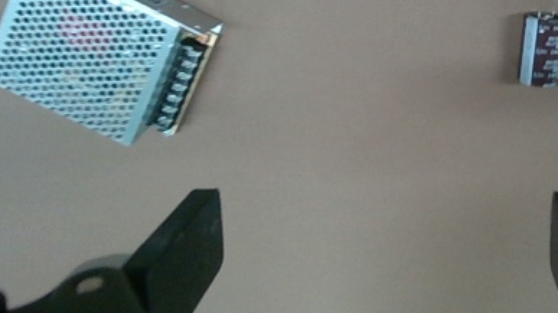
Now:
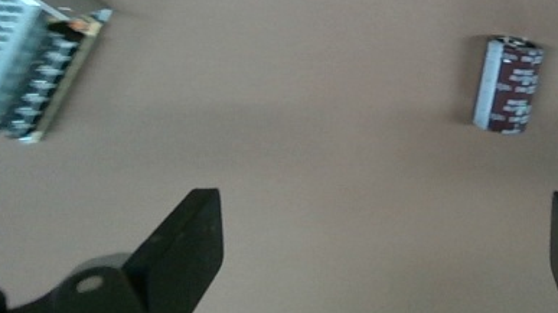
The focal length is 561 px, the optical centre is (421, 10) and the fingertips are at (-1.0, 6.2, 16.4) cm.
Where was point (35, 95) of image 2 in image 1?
[174, 96]
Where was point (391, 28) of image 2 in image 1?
[447, 15]
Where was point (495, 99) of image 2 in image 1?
[535, 61]
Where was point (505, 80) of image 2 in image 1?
[541, 46]
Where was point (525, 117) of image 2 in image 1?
out of view
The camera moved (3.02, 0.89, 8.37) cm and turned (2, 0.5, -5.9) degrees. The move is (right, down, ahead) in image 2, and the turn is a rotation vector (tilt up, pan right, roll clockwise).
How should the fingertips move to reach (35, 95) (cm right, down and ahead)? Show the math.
In image 1: (174, 96)
Lens distortion: small
Corrected for the turn = (174, 96) rotated by (-2, -0.5, 5.9) degrees = (158, 90)
Shift in x = 158 − 35 = 123 px
Pixels from centre = 158 − 421 = -263 px
Depth = (focal length × move right − pixels from centre × move ahead) / shift = (561 × 3.02 − (-263) × 8.37) / 123 = (1694.22 − (-2201.31)) / 123 = 3895.53 / 123 = 31.7 cm
Right of the camera ≈ -22.1 cm
Down from the camera ≈ 4.9 cm
Offset = (right, down, depth) − fingertips = (-22.1, 4.9, 31.7) − (-1.0, 6.2, 16.4) = (-21.1, -1.3, 15.3) cm
Would the fingertips close on that exact spot? no
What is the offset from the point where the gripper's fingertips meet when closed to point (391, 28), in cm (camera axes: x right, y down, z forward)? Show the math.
In image 1: (447, 15)
Lens distortion: small
Corrected for the turn = (447, 15) rotated by (-2, -0.5, 5.9) degrees = (440, 37)
Shift in x = 440 − 391 = 49 px
Pixels from centre = 440 − 421 = 19 px
Depth = (focal length × move right − pixels from centre × move ahead) / shift = (561 × 3.02 − 19 × 8.37) / 49 = (1694.22 − 159.03) / 49 = 1535.19 / 49 = 31.3 cm
Right of the camera = (x − centre x) × depth / focal length = (391 − 421) × 31.3 / 561 = -1.7 cm
Down from the camera = (y − centre y) × depth / focal length = (28 − 10) × 31.3 / 561 = 1.0 cm
Offset = (right, down, depth) − fingertips = (-1.7, 1.0, 31.3) − (-1.0, 6.2, 16.4) = (-0.7, -5.2, 14.9) cm
Would the fingertips close on that exact spot? no
